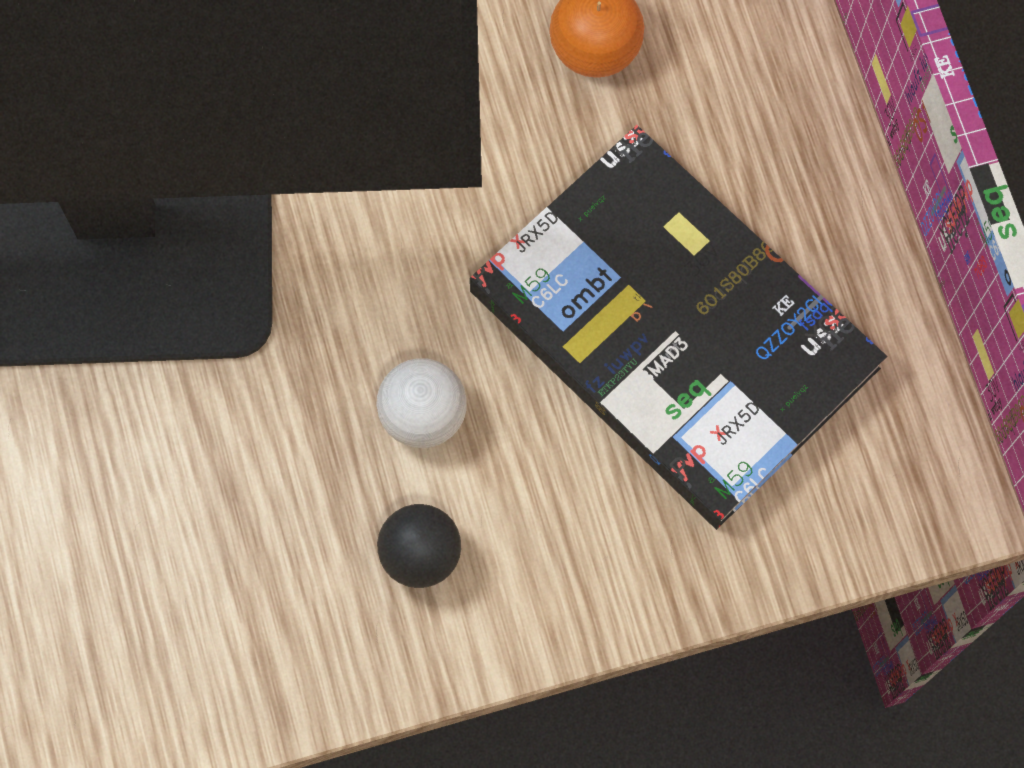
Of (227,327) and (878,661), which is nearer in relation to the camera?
(227,327)

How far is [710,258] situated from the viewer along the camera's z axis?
5.007 ft

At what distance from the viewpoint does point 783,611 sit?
1481 mm

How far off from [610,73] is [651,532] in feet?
1.10

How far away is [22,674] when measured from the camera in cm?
146.7

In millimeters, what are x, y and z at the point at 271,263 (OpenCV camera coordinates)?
(-171, -86, 1548)

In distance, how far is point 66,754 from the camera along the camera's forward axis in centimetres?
145.1

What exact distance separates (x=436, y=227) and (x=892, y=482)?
370 mm

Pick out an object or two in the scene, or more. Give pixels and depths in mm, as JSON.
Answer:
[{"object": "book", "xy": [677, 325], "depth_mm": 1511}]

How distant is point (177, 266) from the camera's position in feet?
5.06

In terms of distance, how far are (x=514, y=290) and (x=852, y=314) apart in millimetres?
242

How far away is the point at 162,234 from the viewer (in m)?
1.55

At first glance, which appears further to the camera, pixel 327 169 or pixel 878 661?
pixel 878 661

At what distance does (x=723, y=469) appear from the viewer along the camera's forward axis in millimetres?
1481

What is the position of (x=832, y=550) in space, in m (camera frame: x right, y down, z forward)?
(0.220, 0.114, 1.494)

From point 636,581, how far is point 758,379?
163mm

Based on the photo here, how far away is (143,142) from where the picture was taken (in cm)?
136.7

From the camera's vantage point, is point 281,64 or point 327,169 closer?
point 281,64
